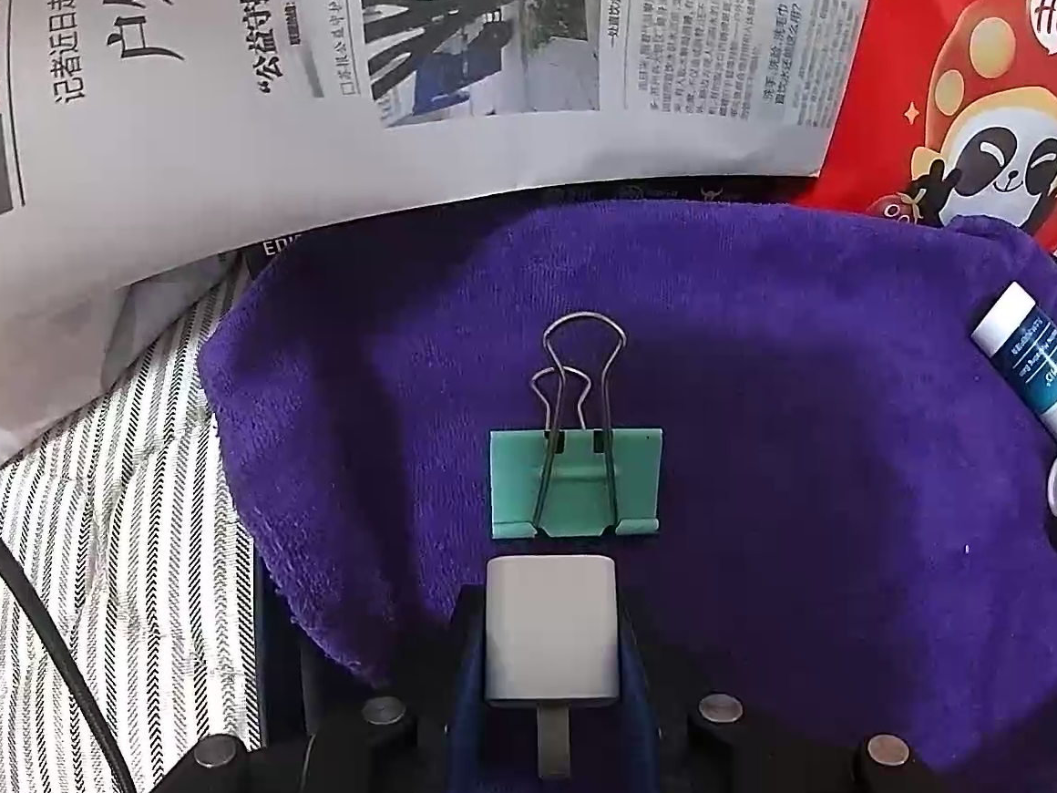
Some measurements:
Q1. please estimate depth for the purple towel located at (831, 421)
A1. About 16.1 cm.

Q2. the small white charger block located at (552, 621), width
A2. I'd estimate 2.5 cm.

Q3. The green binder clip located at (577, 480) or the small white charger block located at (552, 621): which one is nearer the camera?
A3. The small white charger block is nearer the lens.

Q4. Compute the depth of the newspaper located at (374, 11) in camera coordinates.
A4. The camera is 9.2 cm from the newspaper located at (374, 11).

